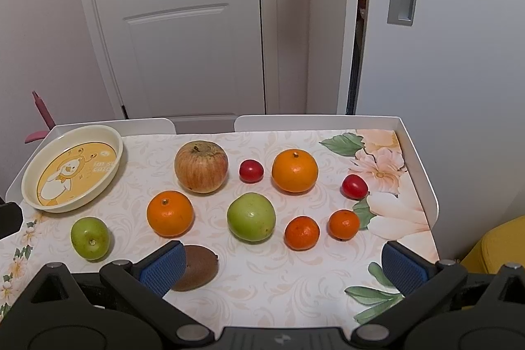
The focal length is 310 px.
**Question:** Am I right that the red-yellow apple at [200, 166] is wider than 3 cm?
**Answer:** yes

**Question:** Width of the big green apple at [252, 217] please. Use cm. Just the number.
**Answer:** 5.5

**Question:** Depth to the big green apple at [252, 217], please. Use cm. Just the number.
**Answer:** 33.1

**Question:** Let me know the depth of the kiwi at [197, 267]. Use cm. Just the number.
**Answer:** 29.8

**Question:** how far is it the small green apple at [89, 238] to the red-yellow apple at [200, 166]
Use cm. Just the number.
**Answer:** 16.7

